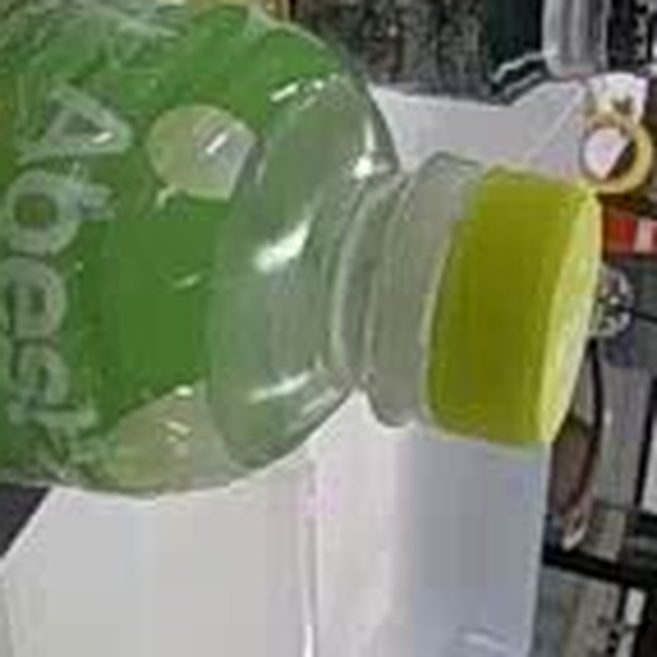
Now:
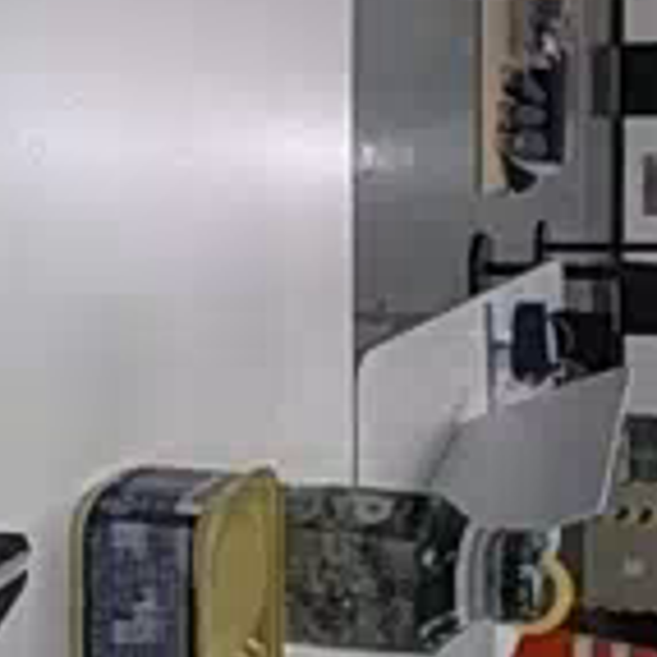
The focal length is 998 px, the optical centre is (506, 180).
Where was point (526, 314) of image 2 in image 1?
out of view
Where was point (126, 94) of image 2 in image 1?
out of view
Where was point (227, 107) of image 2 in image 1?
out of view
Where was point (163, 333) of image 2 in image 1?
out of view
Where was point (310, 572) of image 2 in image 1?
out of view
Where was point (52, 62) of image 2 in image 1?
out of view
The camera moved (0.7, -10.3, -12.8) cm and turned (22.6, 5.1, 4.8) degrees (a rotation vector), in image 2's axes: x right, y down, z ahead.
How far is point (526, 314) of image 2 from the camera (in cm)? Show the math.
In image 1: out of view, so can't triangulate
Depth ≈ 160.5 cm
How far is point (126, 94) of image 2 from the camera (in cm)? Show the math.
In image 1: out of view, so can't triangulate
Depth ≈ 36.1 cm
